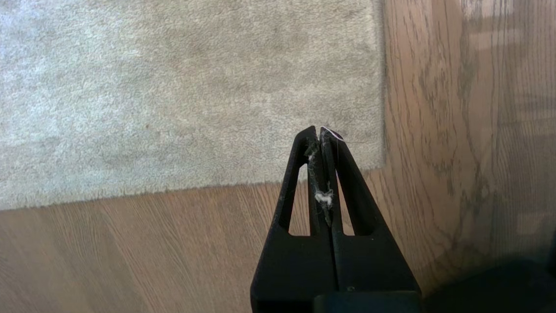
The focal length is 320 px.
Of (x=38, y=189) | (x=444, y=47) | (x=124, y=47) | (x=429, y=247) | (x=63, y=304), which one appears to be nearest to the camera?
(x=444, y=47)

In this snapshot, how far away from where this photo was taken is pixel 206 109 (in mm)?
456

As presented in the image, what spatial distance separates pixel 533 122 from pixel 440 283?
0.290 m

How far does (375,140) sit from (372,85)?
0.075 metres

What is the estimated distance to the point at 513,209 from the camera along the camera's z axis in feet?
1.480

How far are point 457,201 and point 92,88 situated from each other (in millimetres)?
562

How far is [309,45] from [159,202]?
1.161 ft

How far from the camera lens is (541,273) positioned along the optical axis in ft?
1.453

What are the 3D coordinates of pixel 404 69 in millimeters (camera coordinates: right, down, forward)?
(164, -113, 404)

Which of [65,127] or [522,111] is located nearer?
[522,111]

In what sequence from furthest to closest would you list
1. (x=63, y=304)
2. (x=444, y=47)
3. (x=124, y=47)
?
(x=63, y=304) > (x=124, y=47) > (x=444, y=47)

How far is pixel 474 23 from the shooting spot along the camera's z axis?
1.210ft

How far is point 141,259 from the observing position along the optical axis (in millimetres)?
608

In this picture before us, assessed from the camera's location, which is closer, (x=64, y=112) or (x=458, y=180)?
(x=458, y=180)

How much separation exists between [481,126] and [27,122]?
2.226 ft

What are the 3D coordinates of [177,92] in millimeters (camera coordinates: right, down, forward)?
(-140, -90, 454)

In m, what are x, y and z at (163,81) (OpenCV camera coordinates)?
(-0.160, -0.105, 0.452)

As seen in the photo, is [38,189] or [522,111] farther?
[38,189]

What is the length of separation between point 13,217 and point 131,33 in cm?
45.3

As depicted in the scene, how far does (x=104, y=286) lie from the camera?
65.5cm

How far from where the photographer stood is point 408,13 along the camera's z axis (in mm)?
378

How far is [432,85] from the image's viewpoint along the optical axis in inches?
15.95

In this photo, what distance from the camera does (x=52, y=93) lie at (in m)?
0.490
